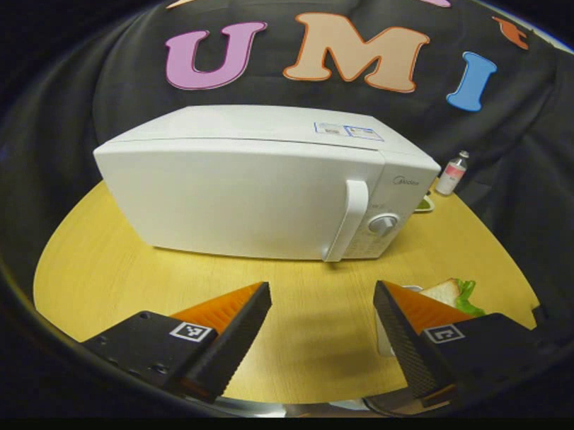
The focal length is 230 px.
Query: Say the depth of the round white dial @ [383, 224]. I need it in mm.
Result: ~280 millimeters
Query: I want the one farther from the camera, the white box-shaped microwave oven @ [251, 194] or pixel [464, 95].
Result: pixel [464, 95]
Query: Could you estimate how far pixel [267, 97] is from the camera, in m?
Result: ~0.530 meters
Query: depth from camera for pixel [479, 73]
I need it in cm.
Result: ~33.3 centimeters
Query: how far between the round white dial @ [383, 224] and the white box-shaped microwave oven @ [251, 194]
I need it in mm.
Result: ~175 millimeters
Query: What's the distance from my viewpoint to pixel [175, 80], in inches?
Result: ~19.3 inches
